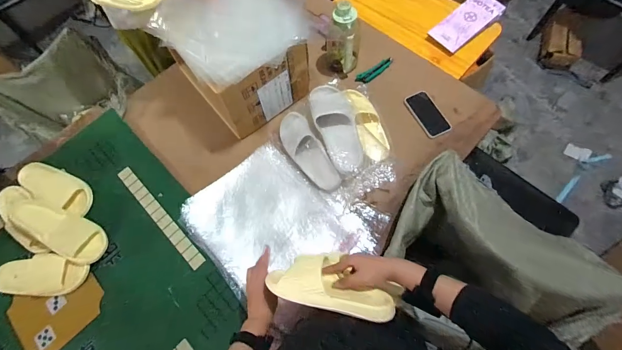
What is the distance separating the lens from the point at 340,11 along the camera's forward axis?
2.715 ft

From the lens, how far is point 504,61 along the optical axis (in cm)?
180.3

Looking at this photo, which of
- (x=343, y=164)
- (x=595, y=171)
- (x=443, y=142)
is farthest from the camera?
(x=595, y=171)

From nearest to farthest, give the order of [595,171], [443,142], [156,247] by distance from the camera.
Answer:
[156,247] → [443,142] → [595,171]

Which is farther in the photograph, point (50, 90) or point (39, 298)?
point (50, 90)

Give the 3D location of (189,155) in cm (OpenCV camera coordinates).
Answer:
(-36.5, -5.7, 88.0)

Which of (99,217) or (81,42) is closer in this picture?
(99,217)

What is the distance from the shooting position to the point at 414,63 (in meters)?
0.976

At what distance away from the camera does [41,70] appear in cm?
110.7

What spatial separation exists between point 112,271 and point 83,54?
875mm

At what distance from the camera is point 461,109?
2.916 feet

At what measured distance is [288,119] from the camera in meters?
0.856

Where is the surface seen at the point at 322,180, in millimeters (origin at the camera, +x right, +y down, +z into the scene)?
(31, 16, 795)

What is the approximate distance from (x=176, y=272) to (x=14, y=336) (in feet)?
1.278

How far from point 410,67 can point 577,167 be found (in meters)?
1.041

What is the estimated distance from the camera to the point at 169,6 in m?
0.708

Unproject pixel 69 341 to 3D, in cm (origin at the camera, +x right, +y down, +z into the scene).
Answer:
(-57.9, 39.9, 70.1)

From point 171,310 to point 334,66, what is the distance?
86.0cm

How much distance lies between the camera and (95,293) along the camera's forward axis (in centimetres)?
74.4

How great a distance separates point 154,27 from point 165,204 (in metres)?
0.456

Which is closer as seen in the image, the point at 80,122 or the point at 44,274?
the point at 44,274

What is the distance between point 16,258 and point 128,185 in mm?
306

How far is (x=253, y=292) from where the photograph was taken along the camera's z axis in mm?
586
